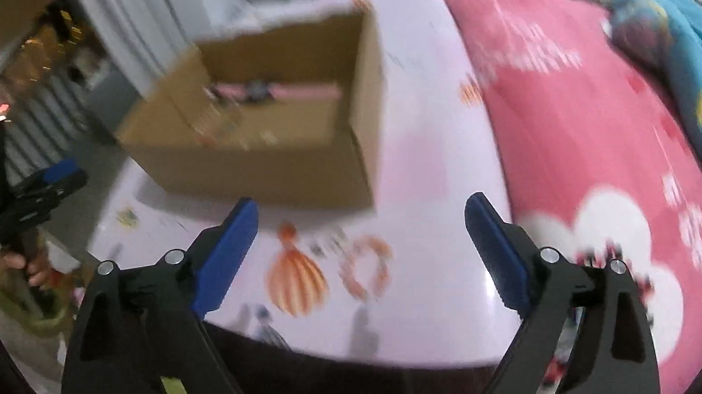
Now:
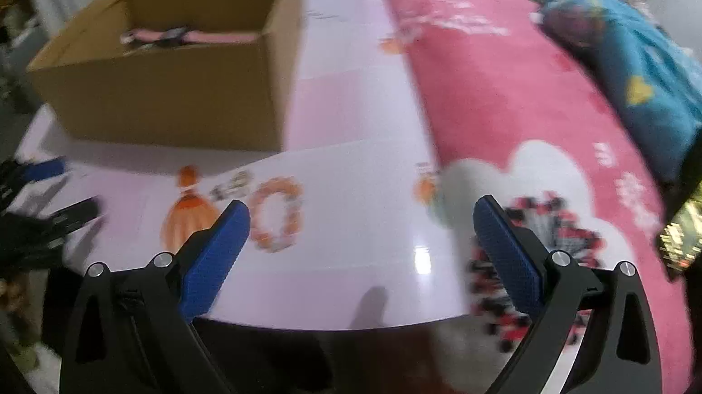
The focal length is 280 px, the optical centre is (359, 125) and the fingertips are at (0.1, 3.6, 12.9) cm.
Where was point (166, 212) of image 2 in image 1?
[269, 266]
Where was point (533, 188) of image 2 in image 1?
[594, 239]
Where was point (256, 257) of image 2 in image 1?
[352, 305]
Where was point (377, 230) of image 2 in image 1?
[454, 282]
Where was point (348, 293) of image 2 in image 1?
[427, 336]
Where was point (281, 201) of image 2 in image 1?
[372, 257]
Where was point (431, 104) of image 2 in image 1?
[506, 157]
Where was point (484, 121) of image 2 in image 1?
[555, 172]
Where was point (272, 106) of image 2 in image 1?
[365, 178]
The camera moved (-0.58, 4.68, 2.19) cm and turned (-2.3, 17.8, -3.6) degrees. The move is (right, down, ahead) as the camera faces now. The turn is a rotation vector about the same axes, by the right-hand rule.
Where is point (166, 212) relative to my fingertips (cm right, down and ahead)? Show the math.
In image 1: (269, 266)
Lens distortion: too large to triangulate
Depth by eye: about 17.9 cm
Right of the camera: about -15.6 cm
Down from the camera: about 7.1 cm
Offset = (right, down, depth) - fingertips = (-15.6, 7.1, 17.9) - (0.1, 3.6, 12.9) = (-15.7, 3.5, 5.0) cm
Between the fingers? no
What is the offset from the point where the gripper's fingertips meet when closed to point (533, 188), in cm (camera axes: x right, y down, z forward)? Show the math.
In image 1: (594, 239)
Lens distortion: too large to triangulate
Depth by eye: about 18.0 cm
Right of the camera: about 13.3 cm
Down from the camera: about 4.9 cm
Offset = (right, down, depth) - fingertips = (13.3, 4.9, 18.0) - (0.1, 3.6, 12.9) = (13.2, 1.3, 5.1) cm
Between the fingers? no
